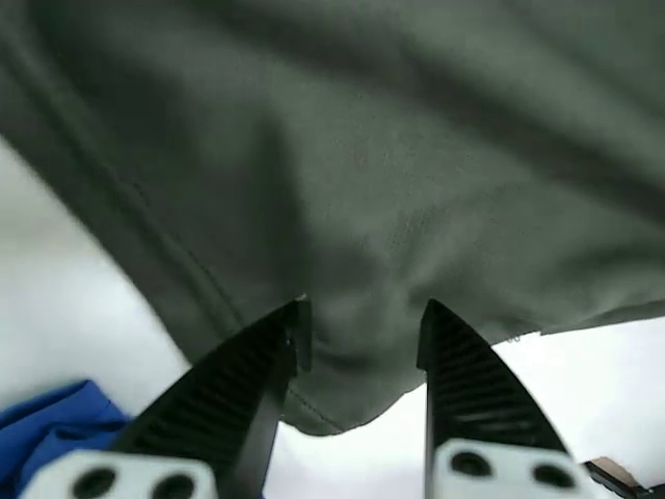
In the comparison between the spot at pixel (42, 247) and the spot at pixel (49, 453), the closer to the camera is the spot at pixel (42, 247).
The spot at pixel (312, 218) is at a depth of 5.2 in.
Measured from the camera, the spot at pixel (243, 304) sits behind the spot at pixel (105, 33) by 1.9 in.
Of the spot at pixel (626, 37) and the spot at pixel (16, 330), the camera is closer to the spot at pixel (626, 37).
